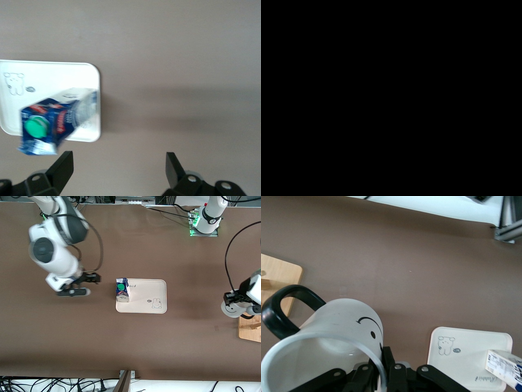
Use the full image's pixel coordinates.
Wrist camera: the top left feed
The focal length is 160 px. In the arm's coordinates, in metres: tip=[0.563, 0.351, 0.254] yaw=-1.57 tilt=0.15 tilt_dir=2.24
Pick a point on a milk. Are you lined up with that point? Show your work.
Milk: pixel (56, 118)
Where the gripper would land: (138, 100)
Gap right in the picture ≈ -0.121 m
Gap up in the picture ≈ 0.008 m (measured in the arm's xy plane; from this camera angle, the point appears below the landing spot)
Picture right, in the arm's axes = (cos(yaw), sin(yaw)) = (cos(-1.57), sin(-1.57)) = (0.001, -1.000)
Picture up, in the arm's axes = (-sin(yaw), cos(yaw)) = (1.000, 0.001)
Move = gap right * picture right + gap up * picture up = -0.121 * (0.001, -1.000) + 0.008 * (1.000, 0.001) = (0.008, 0.121) m
Target = tip + move = (0.563, 0.351) + (0.008, 0.121) = (0.571, 0.472) m
Length of the move = sqrt(0.008^2 + 0.121^2) = 0.121 m
Lined up (within 0.02 m)? 0.121 >= 0.02, so no
